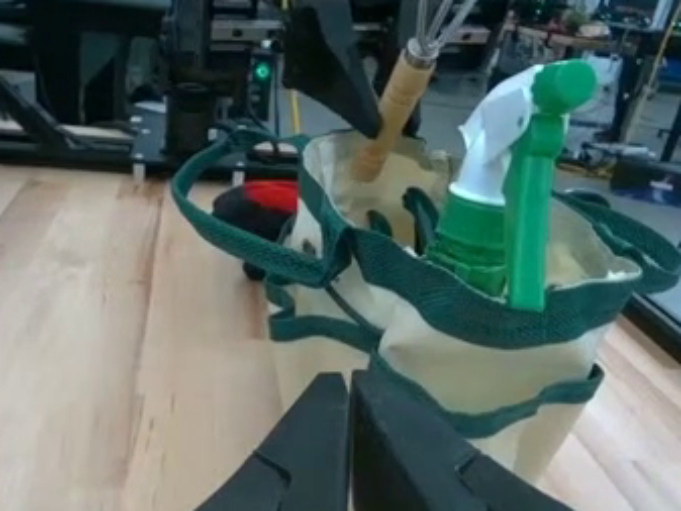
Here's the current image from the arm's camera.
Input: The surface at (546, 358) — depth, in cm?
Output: 22.6
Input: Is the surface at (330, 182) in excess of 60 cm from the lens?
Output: No
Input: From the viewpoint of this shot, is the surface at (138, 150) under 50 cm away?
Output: No
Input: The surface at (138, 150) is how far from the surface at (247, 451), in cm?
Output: 46.7
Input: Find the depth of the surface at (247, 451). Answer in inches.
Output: 13.2
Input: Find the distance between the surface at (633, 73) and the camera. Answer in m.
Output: 4.564
